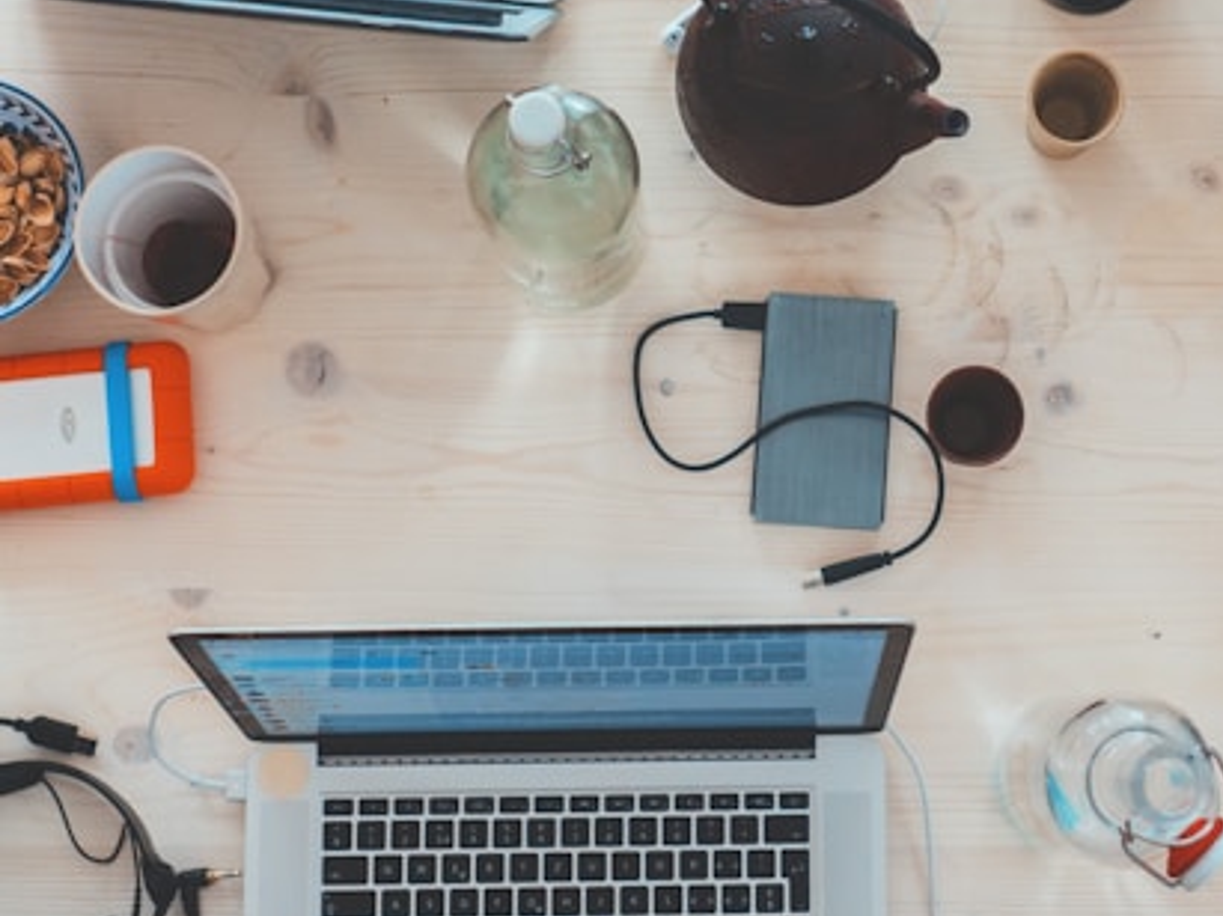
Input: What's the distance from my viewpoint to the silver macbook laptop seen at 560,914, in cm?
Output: 124.9 centimeters.
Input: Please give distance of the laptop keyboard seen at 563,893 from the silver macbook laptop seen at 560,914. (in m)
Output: 0.012 meters.
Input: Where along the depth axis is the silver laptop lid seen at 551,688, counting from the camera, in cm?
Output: 120.1 centimeters.
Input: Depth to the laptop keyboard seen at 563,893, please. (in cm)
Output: 125.0 centimeters.
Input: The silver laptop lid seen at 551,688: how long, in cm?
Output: 36.7 centimeters.
